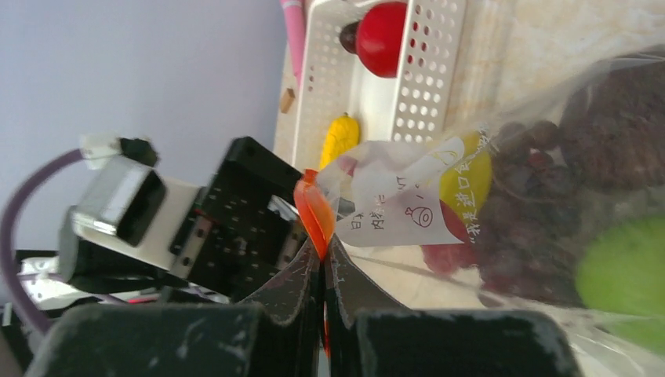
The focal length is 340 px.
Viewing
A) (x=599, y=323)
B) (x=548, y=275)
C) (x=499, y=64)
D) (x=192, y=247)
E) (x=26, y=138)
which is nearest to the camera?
(x=192, y=247)

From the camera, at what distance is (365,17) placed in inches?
14.85

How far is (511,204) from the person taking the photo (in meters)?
0.285

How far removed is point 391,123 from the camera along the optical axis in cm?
32.6

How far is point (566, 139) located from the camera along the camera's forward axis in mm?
266

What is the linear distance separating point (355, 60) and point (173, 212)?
38.7cm

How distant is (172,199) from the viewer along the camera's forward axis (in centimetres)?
21.0

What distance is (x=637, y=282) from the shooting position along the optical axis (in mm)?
221

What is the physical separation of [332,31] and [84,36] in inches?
18.10

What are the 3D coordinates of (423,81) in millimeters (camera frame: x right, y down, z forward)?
(90, -109, 336)

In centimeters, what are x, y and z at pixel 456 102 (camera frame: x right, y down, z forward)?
(13.3, -9.4, 36.1)

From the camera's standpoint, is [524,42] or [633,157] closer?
[633,157]

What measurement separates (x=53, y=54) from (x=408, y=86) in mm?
633

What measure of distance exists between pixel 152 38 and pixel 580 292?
2.494 ft

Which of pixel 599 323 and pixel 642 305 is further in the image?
pixel 599 323

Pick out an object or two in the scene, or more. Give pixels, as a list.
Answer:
- orange-red zipper (314,214)

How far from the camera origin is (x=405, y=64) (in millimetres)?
316

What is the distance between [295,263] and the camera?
105 mm
